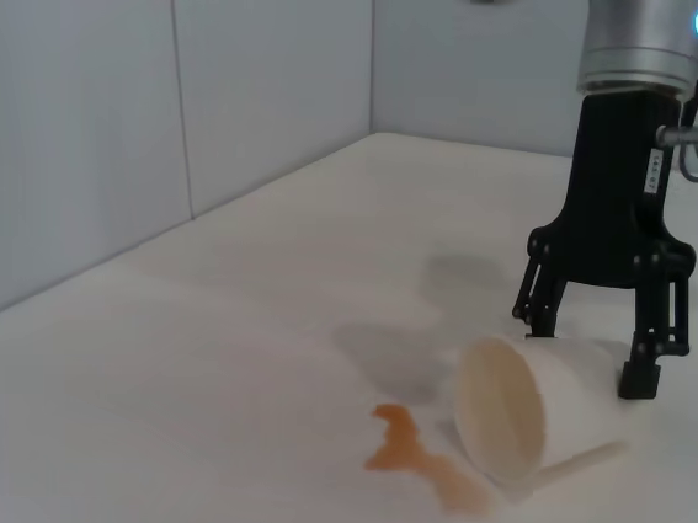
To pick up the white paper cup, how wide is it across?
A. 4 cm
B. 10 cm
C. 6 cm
C
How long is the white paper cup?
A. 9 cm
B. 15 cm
A
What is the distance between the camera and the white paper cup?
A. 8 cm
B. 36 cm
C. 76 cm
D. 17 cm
B
